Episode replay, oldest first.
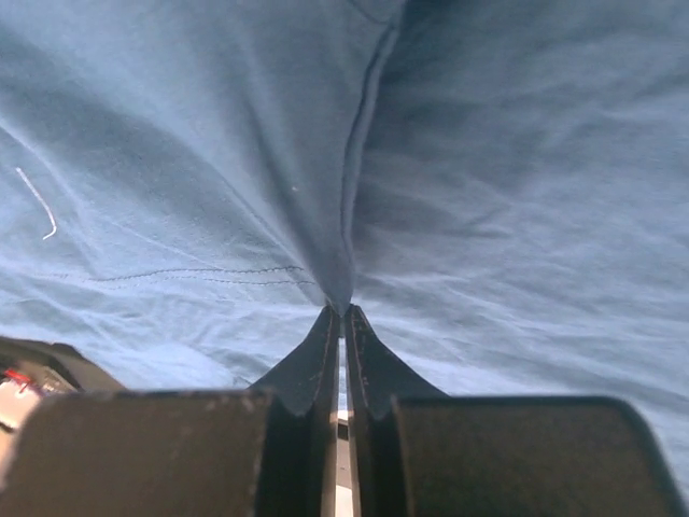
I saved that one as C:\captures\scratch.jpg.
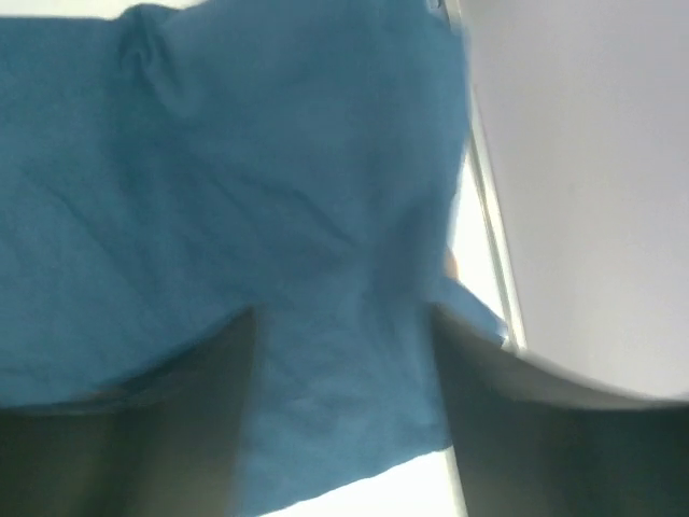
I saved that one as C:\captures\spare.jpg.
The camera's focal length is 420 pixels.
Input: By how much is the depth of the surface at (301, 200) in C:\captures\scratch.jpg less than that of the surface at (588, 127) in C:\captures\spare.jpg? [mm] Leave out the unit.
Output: 129
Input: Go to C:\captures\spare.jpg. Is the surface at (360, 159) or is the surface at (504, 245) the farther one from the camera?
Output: surface at (504, 245)
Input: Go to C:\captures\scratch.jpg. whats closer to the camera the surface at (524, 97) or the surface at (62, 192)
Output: surface at (524, 97)
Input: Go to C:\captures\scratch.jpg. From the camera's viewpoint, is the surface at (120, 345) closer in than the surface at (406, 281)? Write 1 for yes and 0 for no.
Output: 0
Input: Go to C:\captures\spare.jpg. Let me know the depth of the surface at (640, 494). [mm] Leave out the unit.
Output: 48
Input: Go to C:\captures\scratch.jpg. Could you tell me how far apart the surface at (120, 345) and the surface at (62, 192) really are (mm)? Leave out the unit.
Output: 127
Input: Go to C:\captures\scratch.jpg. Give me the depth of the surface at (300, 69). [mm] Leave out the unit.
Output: 98
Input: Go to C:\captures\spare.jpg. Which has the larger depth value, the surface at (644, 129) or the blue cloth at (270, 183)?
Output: surface at (644, 129)
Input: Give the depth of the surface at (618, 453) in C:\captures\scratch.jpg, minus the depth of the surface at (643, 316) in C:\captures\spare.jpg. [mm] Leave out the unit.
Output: -235
